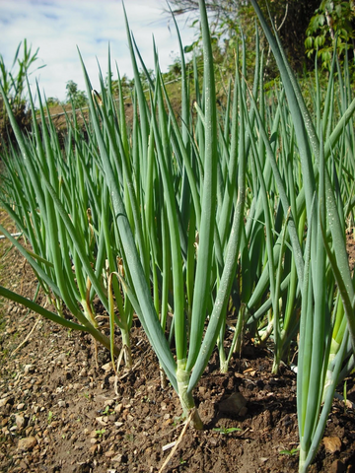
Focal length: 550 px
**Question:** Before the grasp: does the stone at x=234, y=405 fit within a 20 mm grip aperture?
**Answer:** No

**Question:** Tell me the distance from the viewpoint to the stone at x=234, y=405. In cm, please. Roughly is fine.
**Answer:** 67 cm

